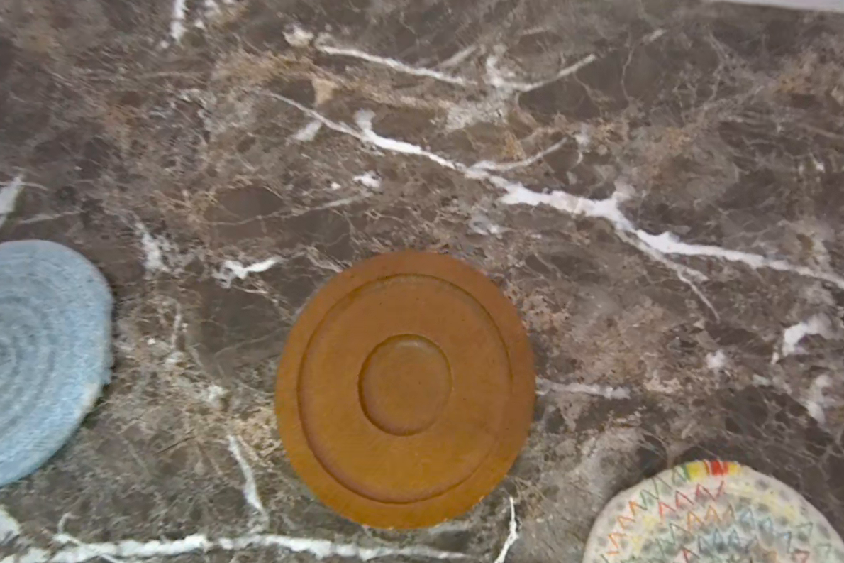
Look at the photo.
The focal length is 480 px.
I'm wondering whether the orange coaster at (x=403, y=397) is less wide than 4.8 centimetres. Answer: no
